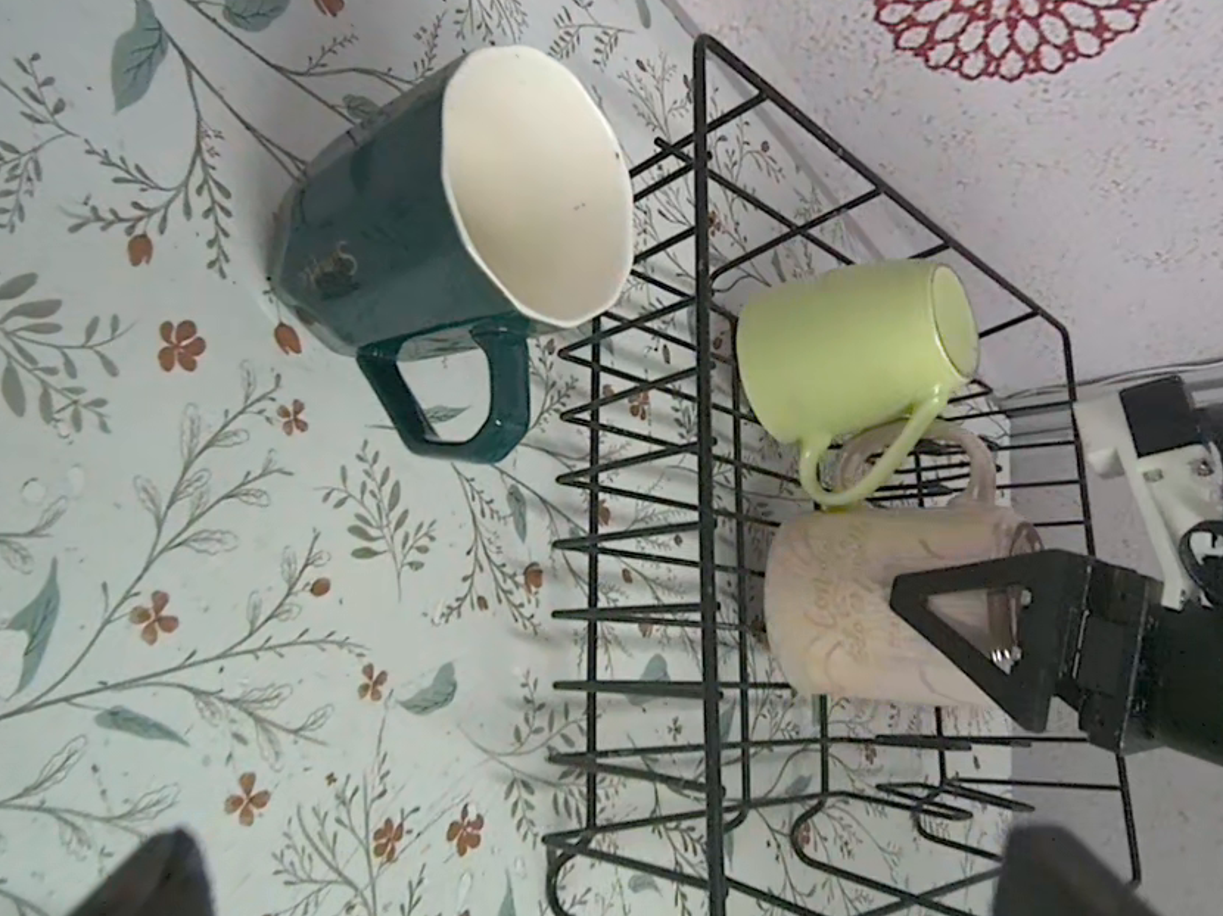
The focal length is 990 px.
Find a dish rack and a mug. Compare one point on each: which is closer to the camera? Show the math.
Dish rack: at (774, 859), depth ≈ 51.7 cm
Mug: at (451, 233), depth ≈ 27.4 cm
Depths: 27.4 < 51.7
Answer: mug
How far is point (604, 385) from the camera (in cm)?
48.2
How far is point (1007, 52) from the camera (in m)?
0.635
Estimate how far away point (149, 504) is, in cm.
30.7
